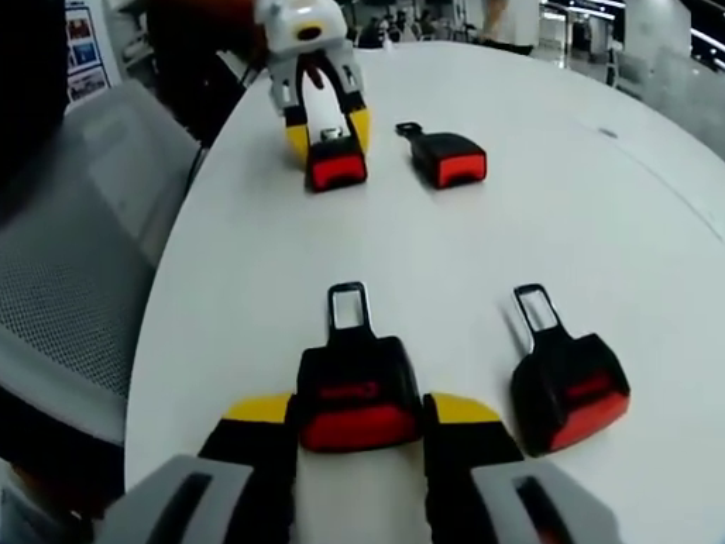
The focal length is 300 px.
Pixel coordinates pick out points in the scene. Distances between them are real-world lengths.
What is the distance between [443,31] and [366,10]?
177.2cm

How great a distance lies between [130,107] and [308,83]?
49.4 centimetres

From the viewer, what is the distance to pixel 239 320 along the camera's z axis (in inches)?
6.64

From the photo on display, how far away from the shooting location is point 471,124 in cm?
33.1

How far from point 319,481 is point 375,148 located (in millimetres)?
301

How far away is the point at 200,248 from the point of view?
224mm

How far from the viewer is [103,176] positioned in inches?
8.00

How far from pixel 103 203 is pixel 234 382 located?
0.224 meters

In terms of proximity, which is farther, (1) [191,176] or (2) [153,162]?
(1) [191,176]

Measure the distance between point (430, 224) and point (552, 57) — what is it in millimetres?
6270

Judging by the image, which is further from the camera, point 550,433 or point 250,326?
point 250,326

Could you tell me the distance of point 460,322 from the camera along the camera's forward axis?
5.91 inches

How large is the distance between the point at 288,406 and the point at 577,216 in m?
0.242

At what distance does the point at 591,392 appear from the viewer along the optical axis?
0.082 metres

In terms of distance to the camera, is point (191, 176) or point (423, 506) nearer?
point (423, 506)

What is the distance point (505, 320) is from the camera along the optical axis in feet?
0.479

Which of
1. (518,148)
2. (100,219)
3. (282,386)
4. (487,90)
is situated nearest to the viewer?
(282,386)

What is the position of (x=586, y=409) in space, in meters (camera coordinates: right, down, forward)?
(0.085, 0.052, 0.079)

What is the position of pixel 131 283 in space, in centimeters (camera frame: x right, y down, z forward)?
(-20.7, 1.2, 20.9)

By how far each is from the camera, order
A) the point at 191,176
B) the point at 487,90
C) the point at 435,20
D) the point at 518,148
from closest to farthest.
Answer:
the point at 518,148 → the point at 191,176 → the point at 487,90 → the point at 435,20

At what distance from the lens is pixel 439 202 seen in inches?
8.74

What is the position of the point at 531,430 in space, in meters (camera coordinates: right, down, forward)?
(0.070, 0.065, 0.095)

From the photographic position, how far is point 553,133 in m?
0.307
